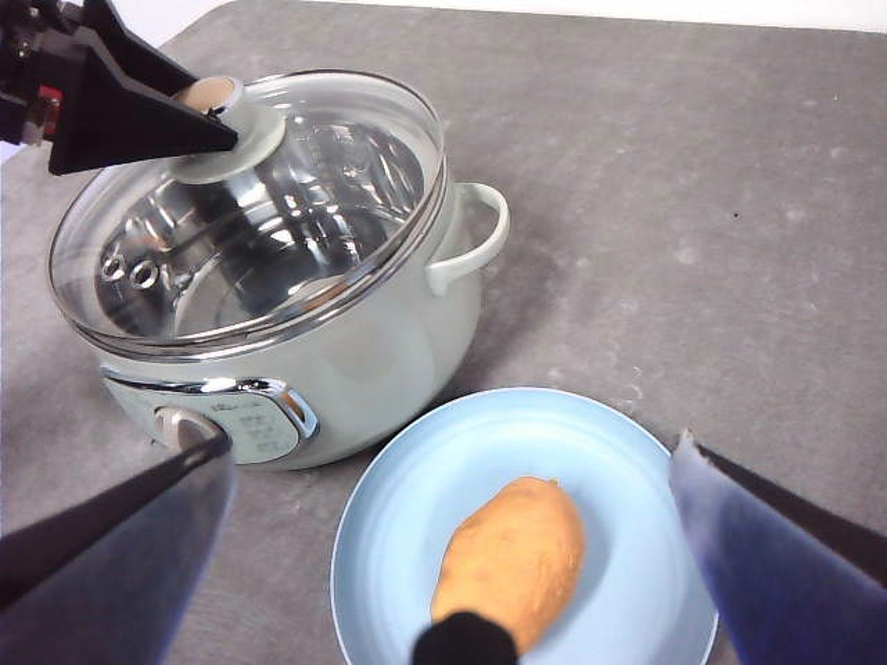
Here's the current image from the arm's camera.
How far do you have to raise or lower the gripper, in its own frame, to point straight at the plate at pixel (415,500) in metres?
0.159 m down
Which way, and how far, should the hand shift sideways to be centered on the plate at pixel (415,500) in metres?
0.023 m to the left
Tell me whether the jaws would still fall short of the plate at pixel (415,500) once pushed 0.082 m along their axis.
yep
